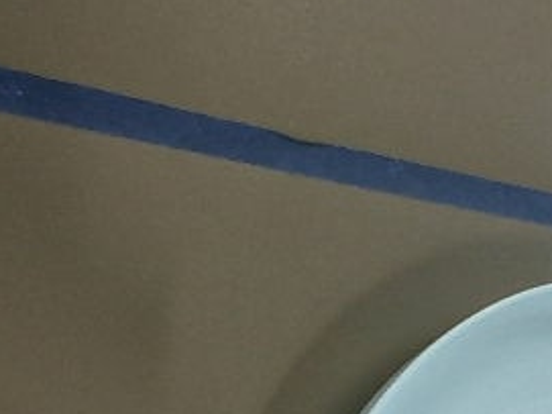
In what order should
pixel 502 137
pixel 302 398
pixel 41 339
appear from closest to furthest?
1. pixel 41 339
2. pixel 302 398
3. pixel 502 137

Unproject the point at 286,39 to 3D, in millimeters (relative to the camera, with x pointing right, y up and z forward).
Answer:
(3, 42, 242)

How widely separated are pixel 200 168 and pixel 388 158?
5.2cm

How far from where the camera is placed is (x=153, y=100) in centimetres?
22.9

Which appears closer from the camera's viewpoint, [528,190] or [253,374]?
[253,374]

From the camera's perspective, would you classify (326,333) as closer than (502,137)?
Yes

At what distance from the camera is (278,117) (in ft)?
0.788

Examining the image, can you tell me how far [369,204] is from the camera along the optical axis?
0.819 feet

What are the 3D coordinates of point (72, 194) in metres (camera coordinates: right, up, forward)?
(-0.046, 0.003, 0.221)

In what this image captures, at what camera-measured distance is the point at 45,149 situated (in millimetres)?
219

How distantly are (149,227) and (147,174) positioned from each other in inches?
0.49

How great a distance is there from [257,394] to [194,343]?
21mm

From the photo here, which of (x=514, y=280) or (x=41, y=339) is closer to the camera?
(x=41, y=339)

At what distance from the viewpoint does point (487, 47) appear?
0.870 ft

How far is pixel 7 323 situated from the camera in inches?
8.46

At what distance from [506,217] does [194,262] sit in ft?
0.304

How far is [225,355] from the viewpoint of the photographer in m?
0.233

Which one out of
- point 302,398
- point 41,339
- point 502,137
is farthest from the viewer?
point 502,137

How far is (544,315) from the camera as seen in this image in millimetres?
255

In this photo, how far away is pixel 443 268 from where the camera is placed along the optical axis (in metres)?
0.258

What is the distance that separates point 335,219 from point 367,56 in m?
0.044

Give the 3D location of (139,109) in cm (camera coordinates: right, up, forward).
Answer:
(-3.2, 2.3, 22.7)
